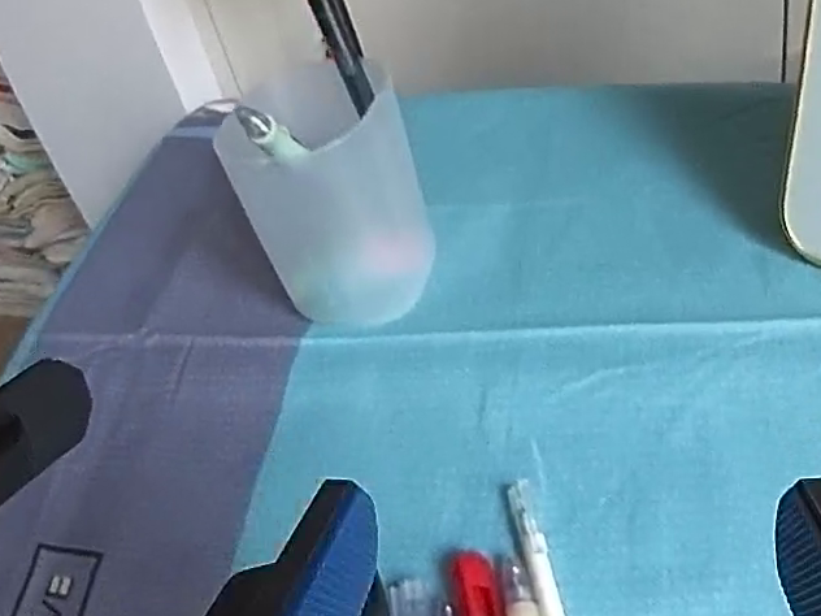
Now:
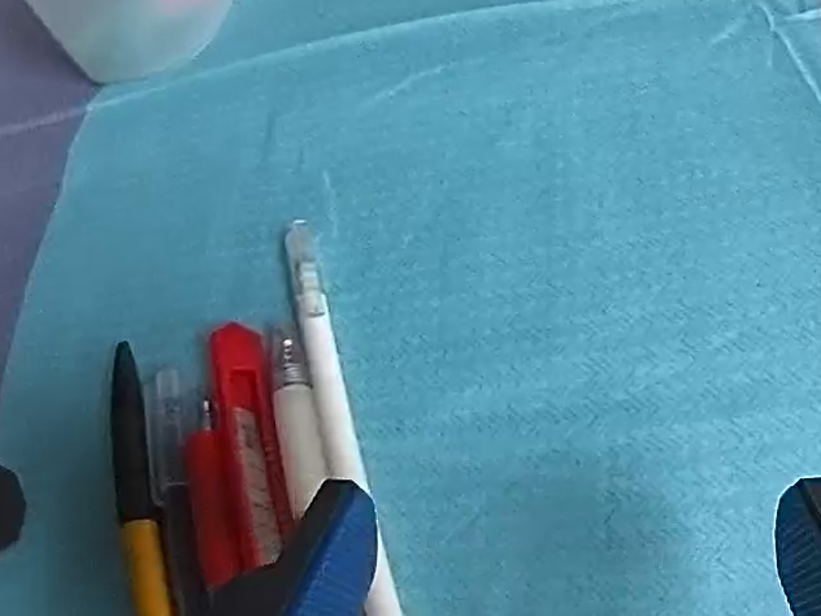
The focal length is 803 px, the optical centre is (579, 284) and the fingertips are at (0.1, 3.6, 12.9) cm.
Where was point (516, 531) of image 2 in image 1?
out of view
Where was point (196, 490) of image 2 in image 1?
out of view
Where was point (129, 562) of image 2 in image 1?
out of view
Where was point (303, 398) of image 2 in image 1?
[531, 611]
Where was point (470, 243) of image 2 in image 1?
[650, 508]
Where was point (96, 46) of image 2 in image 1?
[312, 290]
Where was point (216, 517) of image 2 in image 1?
out of view
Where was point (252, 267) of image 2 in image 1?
[477, 507]
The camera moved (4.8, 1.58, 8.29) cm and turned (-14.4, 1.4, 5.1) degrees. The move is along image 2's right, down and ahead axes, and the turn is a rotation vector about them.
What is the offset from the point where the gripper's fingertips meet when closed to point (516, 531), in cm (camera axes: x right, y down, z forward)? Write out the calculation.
In image 1: out of view, so can't triangulate
Depth by eye ≈ 15.9 cm
Right of the camera ≈ -1.3 cm
Down from the camera ≈ 5.1 cm
Offset = (right, down, depth) − fingertips = (-1.3, 5.1, 15.9) − (0.1, 3.6, 12.9) = (-1.4, 1.5, 3.0) cm
Would closing now pinch that exact spot? no
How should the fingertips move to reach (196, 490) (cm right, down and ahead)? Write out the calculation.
In image 1: out of view, so can't triangulate
Depth by eye ≈ 16.3 cm
Right of the camera ≈ -8.7 cm
Down from the camera ≈ 4.7 cm
Offset = (right, down, depth) − fingertips = (-8.7, 4.7, 16.3) − (0.1, 3.6, 12.9) = (-8.8, 1.1, 3.4) cm
Would closing now pinch that exact spot? no
